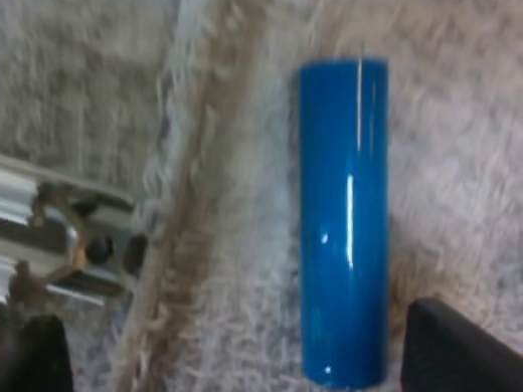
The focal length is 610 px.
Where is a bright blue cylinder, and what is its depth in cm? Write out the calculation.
Position in the image: (343, 92)
Opposite edges: (302, 223), (387, 223)
Size in the image = 387 − 302 = 85 px
Real size ≈ 1.7 cm
Depth = focal length × real size / size in the image = 610 × 1.7 / 85 = 12.2 cm
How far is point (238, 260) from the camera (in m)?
0.139
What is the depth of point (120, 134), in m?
0.139
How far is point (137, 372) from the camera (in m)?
0.141
